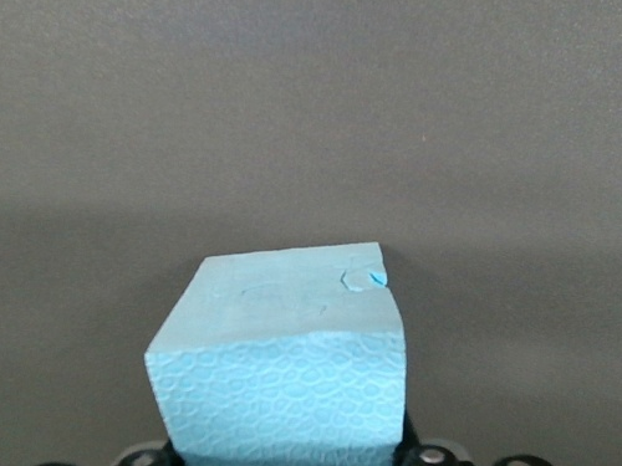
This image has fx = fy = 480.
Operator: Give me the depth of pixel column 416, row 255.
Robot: approximately 166 millimeters
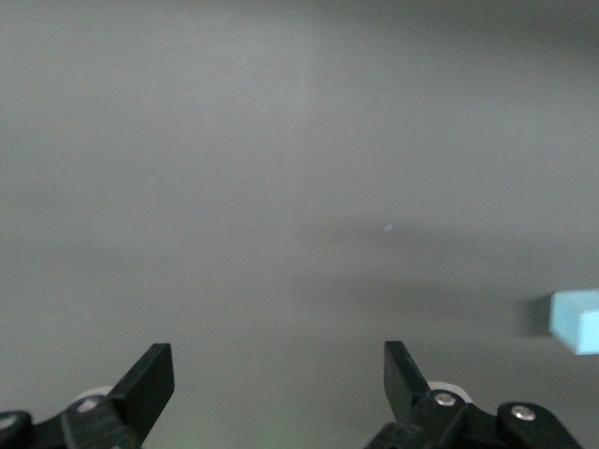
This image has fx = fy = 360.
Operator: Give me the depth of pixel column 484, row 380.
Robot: approximately 552 millimeters
